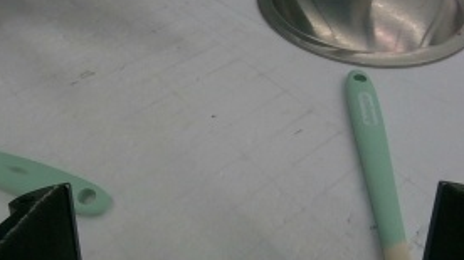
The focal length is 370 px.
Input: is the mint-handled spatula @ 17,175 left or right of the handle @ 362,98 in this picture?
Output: Left.
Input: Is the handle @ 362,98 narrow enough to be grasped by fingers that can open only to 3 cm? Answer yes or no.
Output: Yes.
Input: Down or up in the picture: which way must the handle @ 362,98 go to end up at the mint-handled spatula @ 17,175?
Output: Down.
